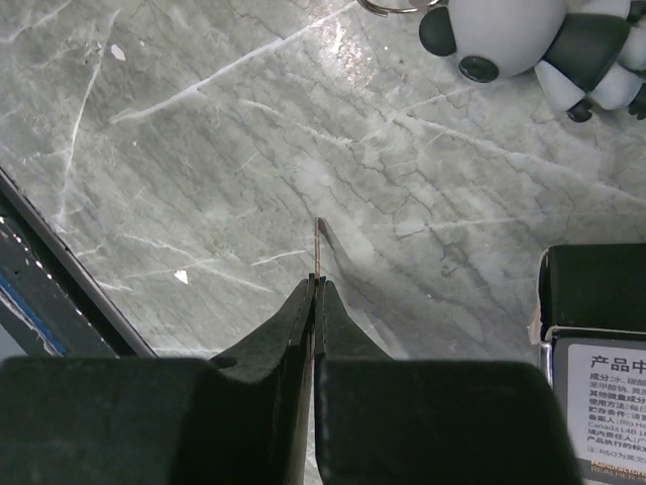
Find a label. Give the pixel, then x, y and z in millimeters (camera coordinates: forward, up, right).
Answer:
(601,404), at (94, -39, 65)

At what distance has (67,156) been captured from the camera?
20.8 centimetres

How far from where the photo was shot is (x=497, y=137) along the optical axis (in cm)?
11.7

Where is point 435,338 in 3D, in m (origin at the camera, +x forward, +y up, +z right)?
(0.156, -0.039, 0.041)

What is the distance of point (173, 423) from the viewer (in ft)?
0.116

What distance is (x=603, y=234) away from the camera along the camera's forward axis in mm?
116

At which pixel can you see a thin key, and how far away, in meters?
[317, 247], 0.162 meters

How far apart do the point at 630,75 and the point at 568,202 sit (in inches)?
1.49

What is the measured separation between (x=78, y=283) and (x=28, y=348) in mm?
115

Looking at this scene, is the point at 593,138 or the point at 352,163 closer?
the point at 593,138

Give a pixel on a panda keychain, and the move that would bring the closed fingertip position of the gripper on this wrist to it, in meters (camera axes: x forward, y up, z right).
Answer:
(505, 35), offset (-0.060, 0.065, 0.045)

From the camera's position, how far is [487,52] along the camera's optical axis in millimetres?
91

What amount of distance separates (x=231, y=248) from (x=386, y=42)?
0.109 m

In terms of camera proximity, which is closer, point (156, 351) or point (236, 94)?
point (236, 94)

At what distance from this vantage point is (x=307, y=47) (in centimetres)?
13.0

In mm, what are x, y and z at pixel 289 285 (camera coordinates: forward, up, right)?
(177, -20, -18)

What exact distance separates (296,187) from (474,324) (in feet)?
0.277

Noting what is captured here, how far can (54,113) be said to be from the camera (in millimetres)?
198

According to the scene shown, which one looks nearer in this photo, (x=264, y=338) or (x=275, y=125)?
(x=264, y=338)

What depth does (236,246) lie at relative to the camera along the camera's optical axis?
181 mm
